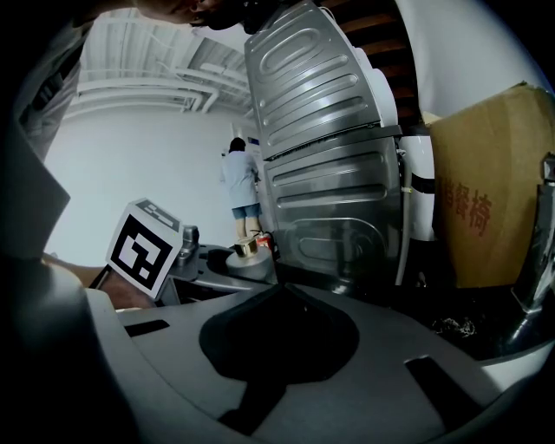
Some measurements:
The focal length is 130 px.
<question>How far back from the lens is the point at (252, 149)? No need to be exact.</question>
<answer>2.2m</answer>
<question>In three-dimensional space, how far apart are the point at (252, 149) and the point at (219, 181)? No need to be exact.</question>
<answer>0.9m</answer>
<question>How far is the point at (256, 150) from the point at (234, 266)? No need to be exact.</question>
<answer>2.5m</answer>
<question>Seen from the camera, which is farther off, the point at (196, 161) or the point at (355, 109)?</question>
<answer>The point at (196, 161)</answer>
<question>Distance from the point at (318, 264) to the point at (196, 161)? No need to be exact.</question>
<answer>1.9m</answer>
<question>Which one's nearer, the point at (318, 264) or the point at (234, 266)?</question>
<answer>The point at (234, 266)</answer>
